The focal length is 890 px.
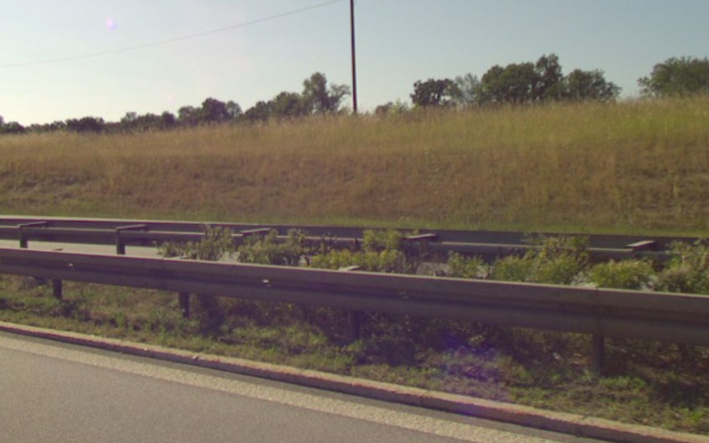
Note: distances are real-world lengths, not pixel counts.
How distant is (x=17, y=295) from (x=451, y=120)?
25.8 m

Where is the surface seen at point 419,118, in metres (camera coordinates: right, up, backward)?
(2.62, 4.18, -37.95)

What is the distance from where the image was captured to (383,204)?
2911cm

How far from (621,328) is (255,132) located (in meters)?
37.8

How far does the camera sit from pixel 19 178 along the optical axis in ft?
139

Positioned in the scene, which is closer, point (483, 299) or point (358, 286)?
point (483, 299)

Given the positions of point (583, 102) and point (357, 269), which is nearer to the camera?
point (357, 269)

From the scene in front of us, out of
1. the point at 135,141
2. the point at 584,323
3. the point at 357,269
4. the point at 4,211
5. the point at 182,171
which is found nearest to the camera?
the point at 584,323

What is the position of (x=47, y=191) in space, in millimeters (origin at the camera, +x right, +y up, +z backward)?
(-14364, 1323, -40270)

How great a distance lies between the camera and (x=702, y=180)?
24715mm

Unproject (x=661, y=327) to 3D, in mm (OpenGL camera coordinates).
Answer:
(1828, -614, -5770)

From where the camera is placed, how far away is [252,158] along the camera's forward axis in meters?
36.1

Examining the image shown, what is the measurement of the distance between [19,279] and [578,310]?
6.04 meters

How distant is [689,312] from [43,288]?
7.32 m

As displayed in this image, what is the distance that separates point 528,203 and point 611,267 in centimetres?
2000

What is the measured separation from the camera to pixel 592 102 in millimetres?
34862

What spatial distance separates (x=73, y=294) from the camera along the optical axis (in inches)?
398

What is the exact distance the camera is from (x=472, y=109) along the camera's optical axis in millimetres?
36019

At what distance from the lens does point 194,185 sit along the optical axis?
3553 cm

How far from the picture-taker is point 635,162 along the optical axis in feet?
87.1

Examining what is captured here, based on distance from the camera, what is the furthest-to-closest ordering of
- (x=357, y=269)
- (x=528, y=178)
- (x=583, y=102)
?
1. (x=583, y=102)
2. (x=528, y=178)
3. (x=357, y=269)

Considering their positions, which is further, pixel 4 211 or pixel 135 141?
pixel 135 141

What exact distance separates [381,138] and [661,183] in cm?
1311
